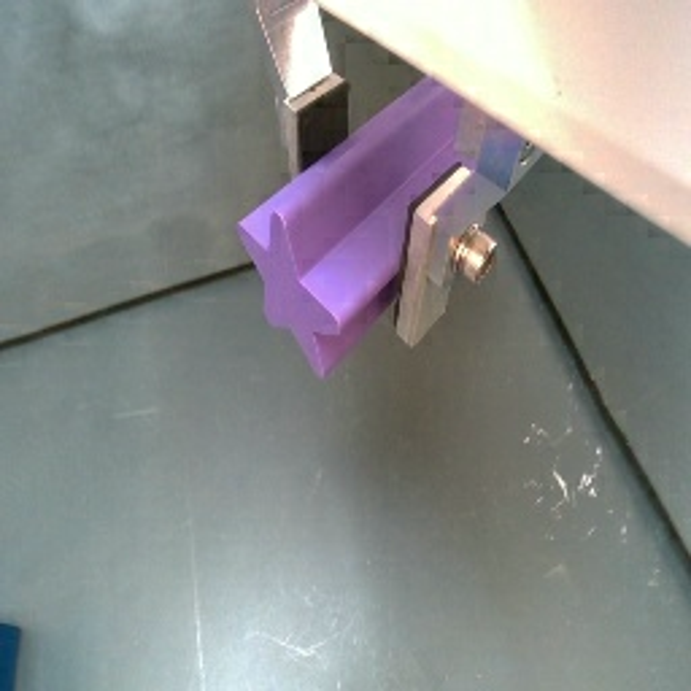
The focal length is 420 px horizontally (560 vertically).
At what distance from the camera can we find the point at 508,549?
0.23 meters

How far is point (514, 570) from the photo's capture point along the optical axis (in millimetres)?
222

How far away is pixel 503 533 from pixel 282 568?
0.400 ft

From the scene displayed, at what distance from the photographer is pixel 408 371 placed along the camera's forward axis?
0.28 meters

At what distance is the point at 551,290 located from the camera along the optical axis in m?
0.29

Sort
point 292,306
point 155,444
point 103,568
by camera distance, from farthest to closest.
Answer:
1. point 155,444
2. point 103,568
3. point 292,306

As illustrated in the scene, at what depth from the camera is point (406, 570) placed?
0.23m

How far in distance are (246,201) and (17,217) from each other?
0.15 meters

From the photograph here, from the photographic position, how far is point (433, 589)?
0.22 meters

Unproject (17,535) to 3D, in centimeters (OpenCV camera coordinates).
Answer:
(-18.7, 8.2, 24.4)

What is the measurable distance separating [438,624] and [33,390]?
0.924ft

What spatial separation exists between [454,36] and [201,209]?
257 millimetres

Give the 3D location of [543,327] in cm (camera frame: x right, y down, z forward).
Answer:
(14.0, -1.0, 28.5)

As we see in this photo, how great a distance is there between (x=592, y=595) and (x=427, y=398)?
0.379 feet

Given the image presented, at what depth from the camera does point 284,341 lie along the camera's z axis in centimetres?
29.1

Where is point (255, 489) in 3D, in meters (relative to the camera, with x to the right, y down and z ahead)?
(-0.048, 0.062, 0.248)

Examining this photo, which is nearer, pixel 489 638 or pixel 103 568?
pixel 489 638

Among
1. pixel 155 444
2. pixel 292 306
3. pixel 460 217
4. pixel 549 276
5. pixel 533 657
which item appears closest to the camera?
pixel 460 217

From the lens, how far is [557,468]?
244mm

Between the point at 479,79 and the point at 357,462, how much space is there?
0.20m

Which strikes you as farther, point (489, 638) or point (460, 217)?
point (489, 638)

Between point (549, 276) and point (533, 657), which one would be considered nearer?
point (533, 657)

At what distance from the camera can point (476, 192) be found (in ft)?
0.35
